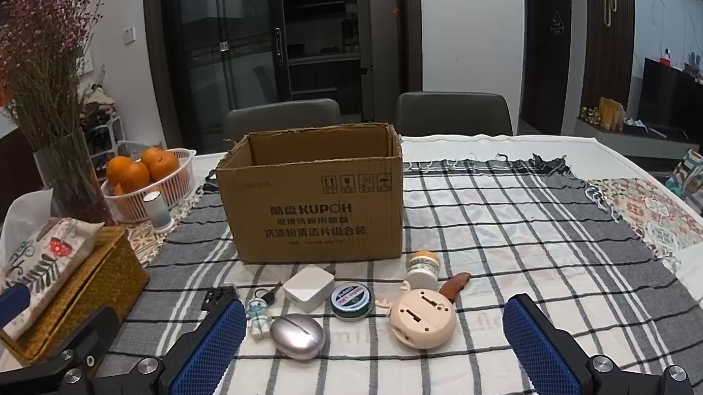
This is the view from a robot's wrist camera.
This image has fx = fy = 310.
<question>In a horizontally flipped copy of this image, which side of the small jar located at (x=423, y=267) would the white charger located at (x=310, y=287) be on, right or left?</question>
<answer>right</answer>
<question>After mirroring the image left-to-right, would the astronaut keychain located at (x=259, y=313) sit to the right or left of the cream deer-shaped toy located at (x=423, y=318)?</question>
<answer>right</answer>
